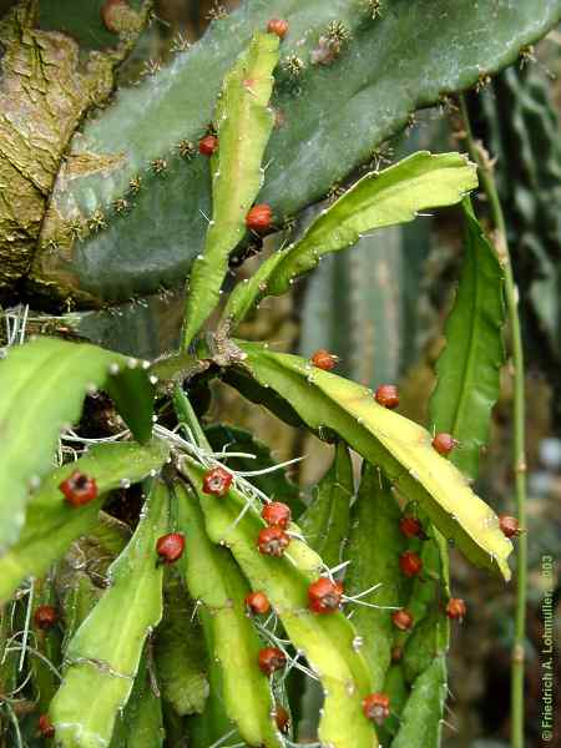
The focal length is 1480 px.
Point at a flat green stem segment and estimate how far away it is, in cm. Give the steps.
Location: (233, 172)
Edges: (186, 347), (263, 35)
Size in pixels = √((263 − 186)² + (347 − 35)²) = 321 px
Actual size ≈ 15.0 cm
Distance = focal length × actual size / size in pixels = 1480 × 15.0 / 321 = 69.2 cm
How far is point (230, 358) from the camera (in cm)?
70.6
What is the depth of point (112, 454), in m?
0.651
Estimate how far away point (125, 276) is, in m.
0.752
